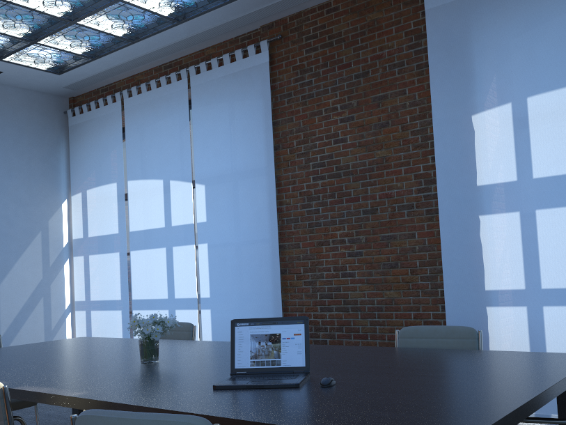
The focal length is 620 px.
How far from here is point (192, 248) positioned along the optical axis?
23.8 feet

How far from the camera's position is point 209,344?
4518mm

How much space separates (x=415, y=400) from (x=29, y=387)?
195 cm

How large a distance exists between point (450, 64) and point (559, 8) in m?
0.94

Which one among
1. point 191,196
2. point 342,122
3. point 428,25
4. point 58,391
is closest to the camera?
point 58,391

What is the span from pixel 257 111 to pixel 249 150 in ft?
1.40

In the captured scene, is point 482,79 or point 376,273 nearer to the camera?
point 482,79

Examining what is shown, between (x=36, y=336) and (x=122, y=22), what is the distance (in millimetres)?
4362

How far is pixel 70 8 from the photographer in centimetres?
625

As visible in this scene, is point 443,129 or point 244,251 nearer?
point 443,129

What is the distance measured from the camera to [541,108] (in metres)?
4.80

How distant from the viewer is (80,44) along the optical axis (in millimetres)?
7194

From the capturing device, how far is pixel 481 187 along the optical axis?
5.09 meters

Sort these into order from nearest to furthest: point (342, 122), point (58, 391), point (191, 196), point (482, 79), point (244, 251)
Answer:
point (58, 391) → point (482, 79) → point (342, 122) → point (244, 251) → point (191, 196)

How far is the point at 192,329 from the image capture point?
17.2 feet

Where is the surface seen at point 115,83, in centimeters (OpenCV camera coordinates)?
(-225, -173, 849)

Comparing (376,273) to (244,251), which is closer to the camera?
(376,273)

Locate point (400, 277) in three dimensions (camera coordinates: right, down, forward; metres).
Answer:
(1.08, 0.60, 5.61)

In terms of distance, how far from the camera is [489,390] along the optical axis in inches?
91.5

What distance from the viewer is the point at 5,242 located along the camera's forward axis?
818 centimetres

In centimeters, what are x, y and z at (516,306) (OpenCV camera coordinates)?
(187, 76, 486)

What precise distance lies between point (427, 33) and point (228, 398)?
4069 millimetres

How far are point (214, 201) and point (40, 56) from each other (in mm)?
2741
